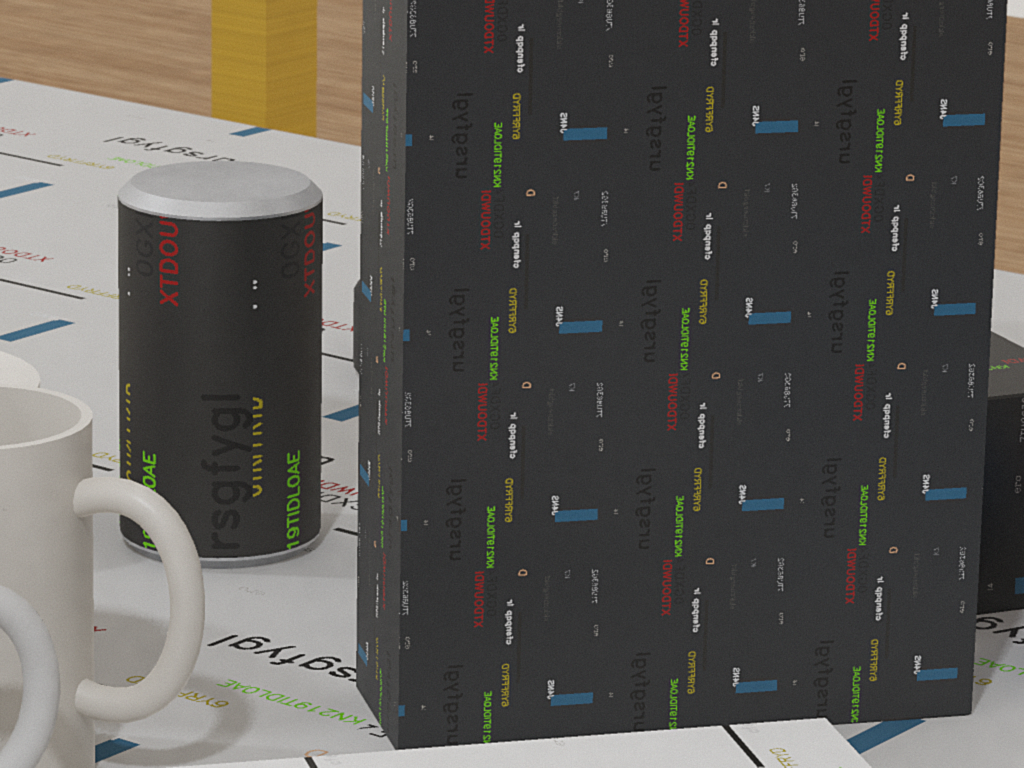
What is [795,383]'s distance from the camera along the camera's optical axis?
1.25m

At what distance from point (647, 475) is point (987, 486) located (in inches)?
6.52

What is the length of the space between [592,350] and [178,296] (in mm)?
200

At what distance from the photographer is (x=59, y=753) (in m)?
1.22

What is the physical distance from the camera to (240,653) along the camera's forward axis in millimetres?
1338

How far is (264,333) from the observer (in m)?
1.39

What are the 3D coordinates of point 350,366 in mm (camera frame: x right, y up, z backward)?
(-61, 7, -1650)

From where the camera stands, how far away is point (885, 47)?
48.50 inches

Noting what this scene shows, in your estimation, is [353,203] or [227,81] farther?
[227,81]

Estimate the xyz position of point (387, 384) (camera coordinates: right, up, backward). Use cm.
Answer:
(-3.5, 0.0, -124.4)

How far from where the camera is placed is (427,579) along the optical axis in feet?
4.08

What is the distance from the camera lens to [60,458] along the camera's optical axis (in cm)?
119.6

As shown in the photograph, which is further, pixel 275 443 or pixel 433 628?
pixel 275 443

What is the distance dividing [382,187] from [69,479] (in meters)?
0.12

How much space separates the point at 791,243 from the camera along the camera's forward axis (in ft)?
4.07

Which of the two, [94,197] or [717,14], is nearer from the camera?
[717,14]

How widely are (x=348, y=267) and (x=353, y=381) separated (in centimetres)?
17.0

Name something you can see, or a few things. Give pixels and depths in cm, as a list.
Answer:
- mug [62, 569]: 120.5 cm
